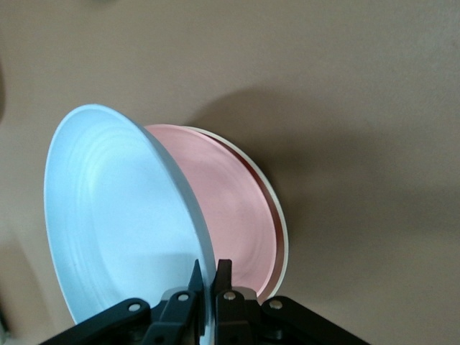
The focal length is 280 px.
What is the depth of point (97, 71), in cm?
31.2
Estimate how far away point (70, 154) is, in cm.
21.5
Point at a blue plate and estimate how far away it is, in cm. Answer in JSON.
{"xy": [128, 235], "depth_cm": 22.4}
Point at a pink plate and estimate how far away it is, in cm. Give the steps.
Pixel: (238, 203)
Endpoints: (192, 128), (277, 287)
Size in the image = sqrt((277 - 192)**2 + (287 - 128)**2) = 180 px
True size ~ 15.4 cm
Depth = focal length * true size / size in the image = 280 * 15.4 / 180 = 24.0 cm
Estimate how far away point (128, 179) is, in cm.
20.9
